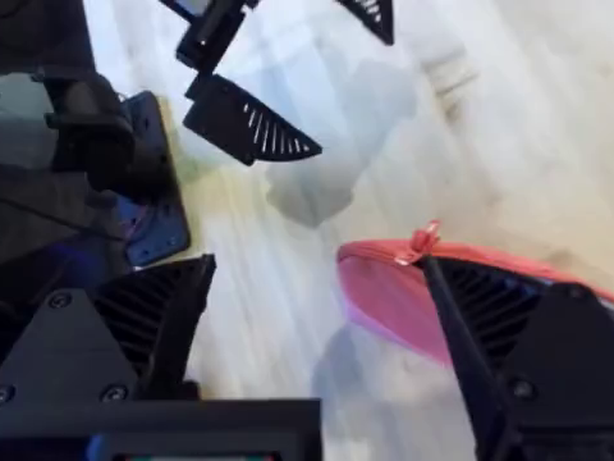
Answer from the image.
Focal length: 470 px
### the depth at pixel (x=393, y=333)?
roughly 38.5 cm

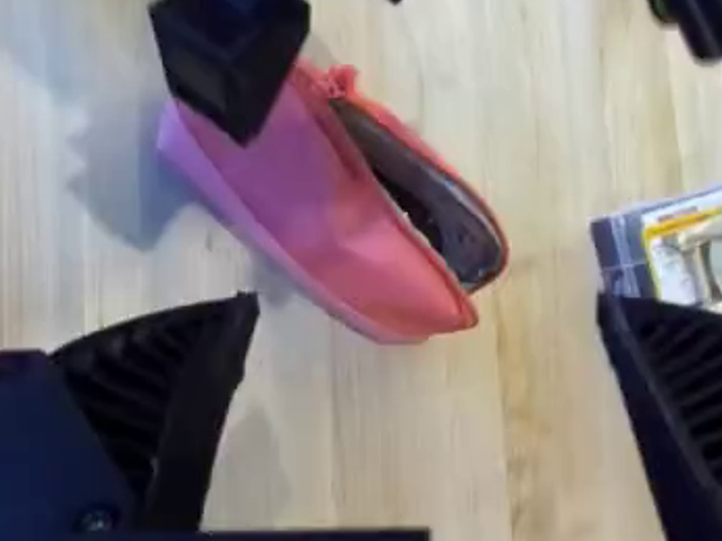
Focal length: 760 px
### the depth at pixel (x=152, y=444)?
roughly 13.2 cm

